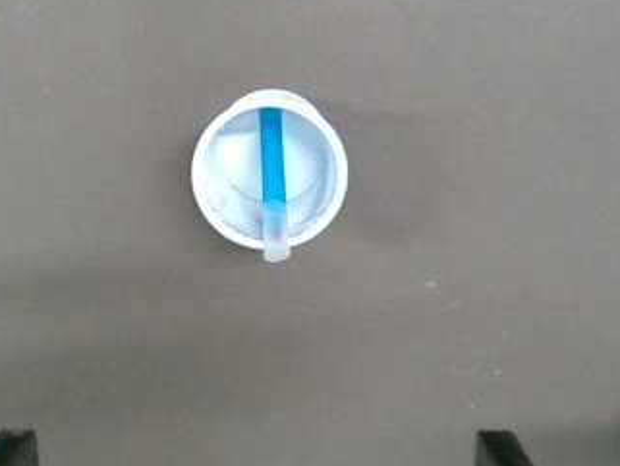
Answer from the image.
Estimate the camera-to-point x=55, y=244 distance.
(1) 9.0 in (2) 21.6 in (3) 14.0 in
2
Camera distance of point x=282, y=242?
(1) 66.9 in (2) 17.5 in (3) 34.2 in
2
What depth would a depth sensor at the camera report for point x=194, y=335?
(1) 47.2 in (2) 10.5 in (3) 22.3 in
3
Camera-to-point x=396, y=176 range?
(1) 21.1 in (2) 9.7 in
1
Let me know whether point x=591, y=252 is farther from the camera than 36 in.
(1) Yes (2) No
2
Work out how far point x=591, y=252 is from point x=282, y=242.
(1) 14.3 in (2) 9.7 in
2
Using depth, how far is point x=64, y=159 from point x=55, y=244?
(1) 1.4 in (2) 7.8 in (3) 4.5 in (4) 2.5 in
4
